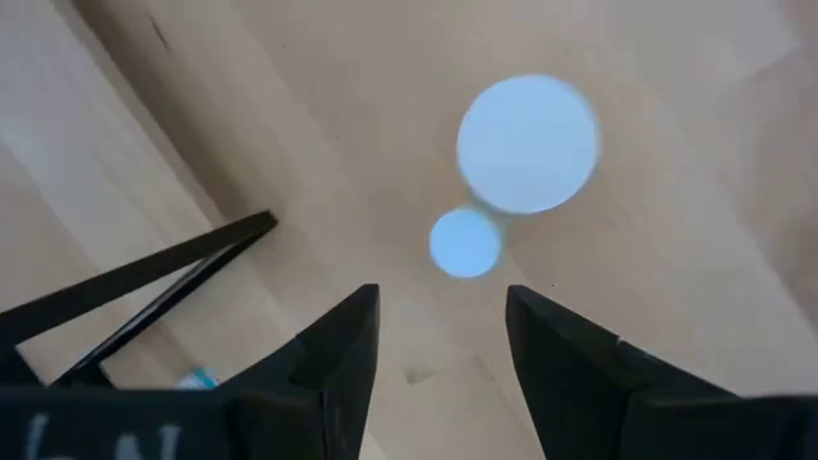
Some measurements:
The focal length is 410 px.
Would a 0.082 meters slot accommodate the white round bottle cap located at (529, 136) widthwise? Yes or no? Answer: yes
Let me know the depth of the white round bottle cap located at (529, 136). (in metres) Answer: 0.135 meters
